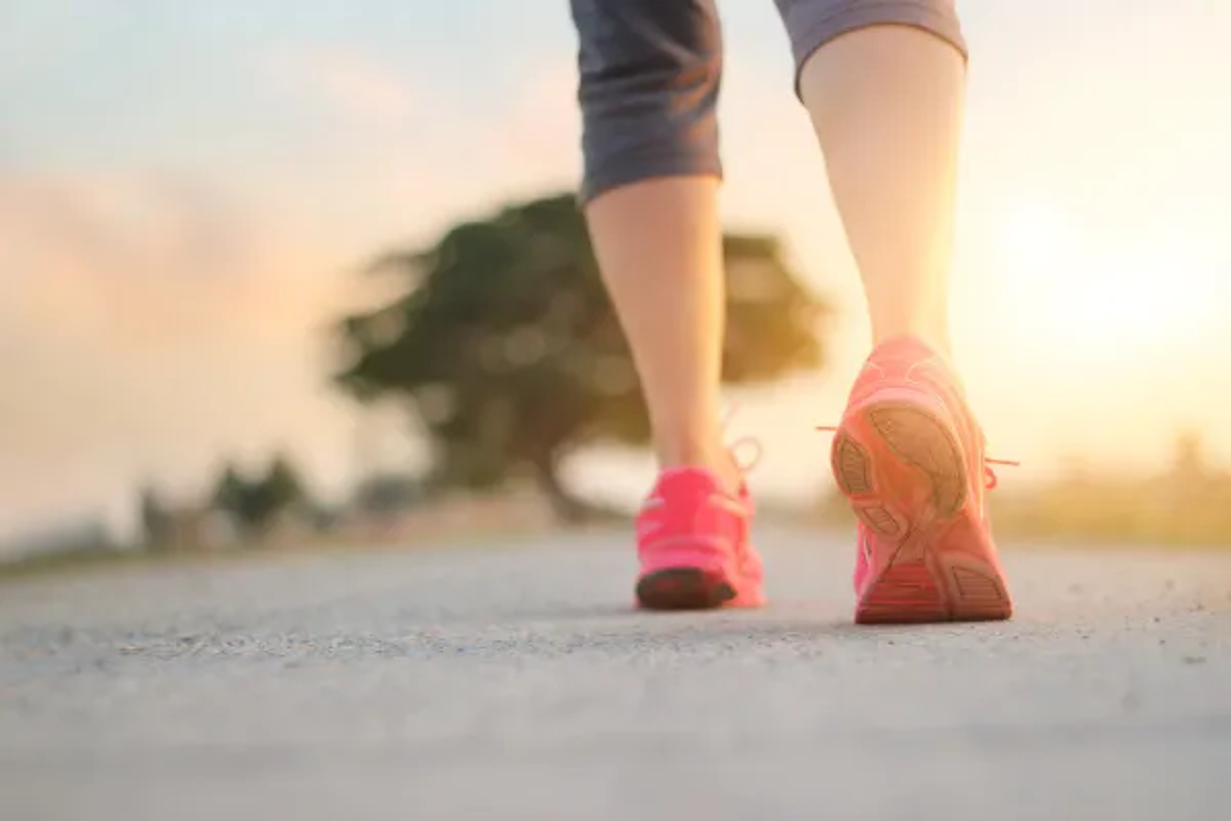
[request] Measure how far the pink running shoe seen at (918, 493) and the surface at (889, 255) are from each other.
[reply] 15.1 centimeters.
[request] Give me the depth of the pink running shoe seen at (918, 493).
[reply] 133.8 centimeters.
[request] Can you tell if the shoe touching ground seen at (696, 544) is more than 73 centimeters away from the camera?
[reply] Yes.
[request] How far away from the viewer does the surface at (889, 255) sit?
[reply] 137.9 centimeters.
